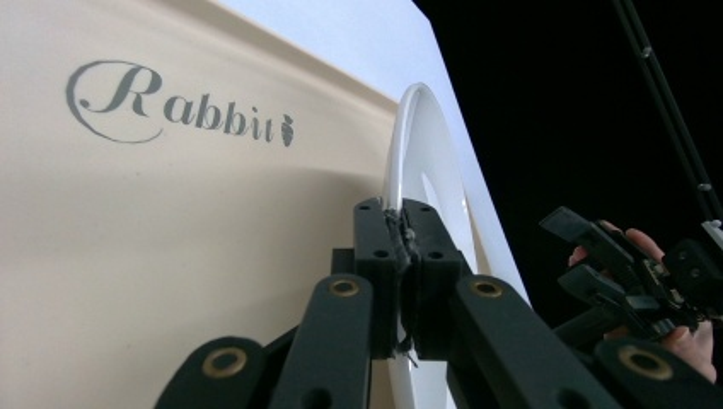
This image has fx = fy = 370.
- How far is the tray seen at (171, 237) located from the spot at (422, 307)?
- Approx. 8.9 centimetres
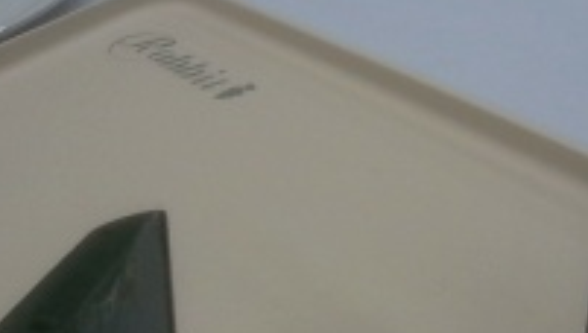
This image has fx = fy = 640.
- How far is the spot at (45, 150) located from the bare tray seen at (364, 238)?
- Approx. 15.6 centimetres
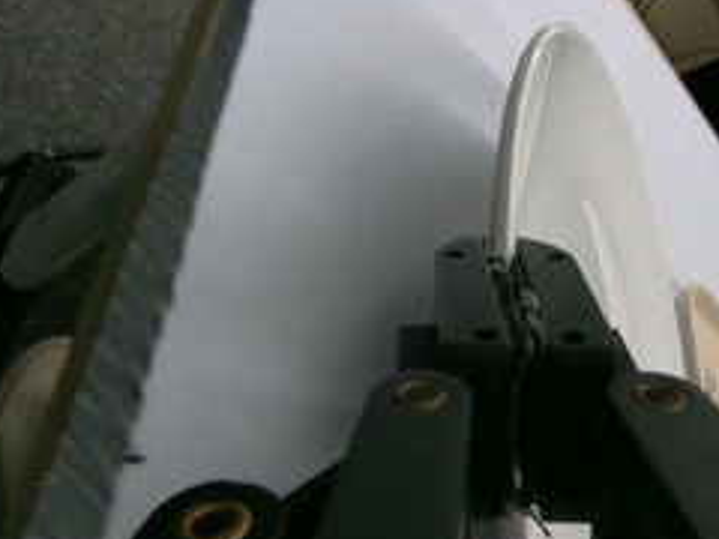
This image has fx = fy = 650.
- How far is the spot at (585, 384) located from the plate seen at (576, 172)?
- Approx. 16.2 centimetres
